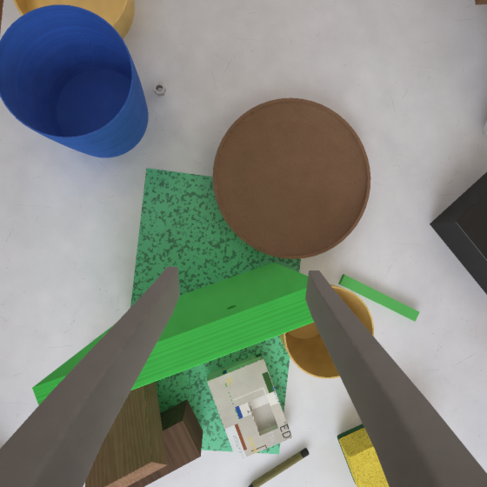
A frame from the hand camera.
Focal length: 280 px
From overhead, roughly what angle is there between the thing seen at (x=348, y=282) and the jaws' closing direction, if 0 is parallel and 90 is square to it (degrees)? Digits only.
25
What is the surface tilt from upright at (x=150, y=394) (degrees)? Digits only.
0
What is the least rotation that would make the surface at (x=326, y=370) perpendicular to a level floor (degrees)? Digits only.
1
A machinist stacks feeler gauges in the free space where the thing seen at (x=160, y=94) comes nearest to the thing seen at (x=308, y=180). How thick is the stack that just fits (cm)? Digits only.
9.4
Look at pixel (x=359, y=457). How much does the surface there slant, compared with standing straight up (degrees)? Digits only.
89
